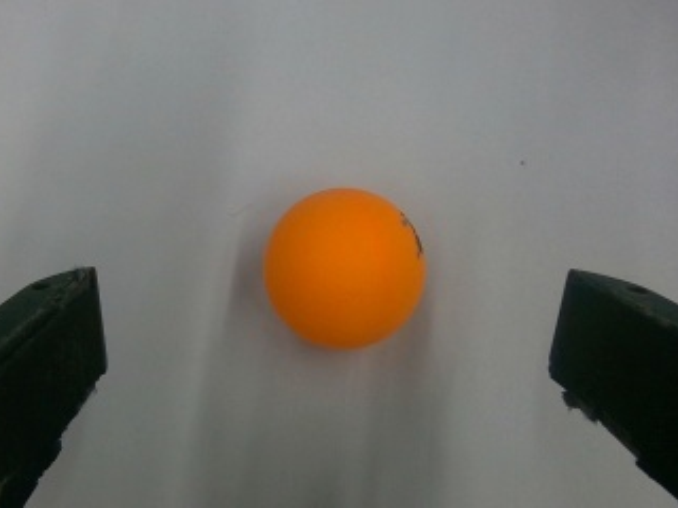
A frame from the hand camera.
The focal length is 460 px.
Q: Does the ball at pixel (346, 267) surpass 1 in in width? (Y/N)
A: Y.
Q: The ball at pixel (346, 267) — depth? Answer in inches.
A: That's 4.1 in.
